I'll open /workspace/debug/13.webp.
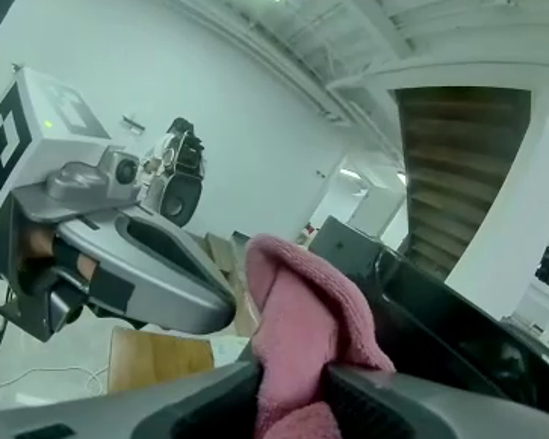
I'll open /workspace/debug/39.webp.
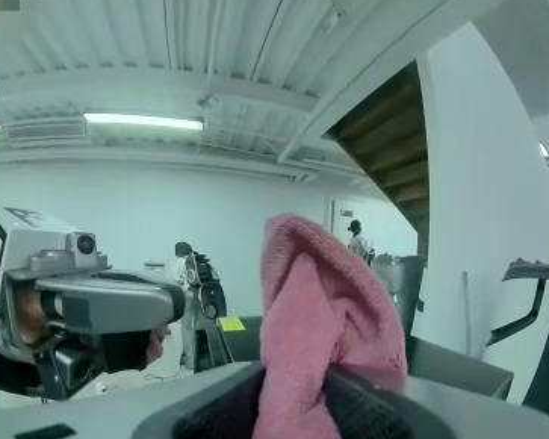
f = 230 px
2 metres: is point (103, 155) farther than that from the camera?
yes
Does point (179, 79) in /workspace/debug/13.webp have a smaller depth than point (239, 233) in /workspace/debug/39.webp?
yes
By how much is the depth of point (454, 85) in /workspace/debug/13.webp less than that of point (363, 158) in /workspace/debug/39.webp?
1.33 metres
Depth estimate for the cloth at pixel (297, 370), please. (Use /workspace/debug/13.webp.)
0.09 metres
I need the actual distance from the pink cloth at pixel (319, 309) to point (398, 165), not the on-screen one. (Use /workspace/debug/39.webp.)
2.82 metres
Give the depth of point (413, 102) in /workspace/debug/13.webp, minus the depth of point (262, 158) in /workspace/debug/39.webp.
-1.60 metres
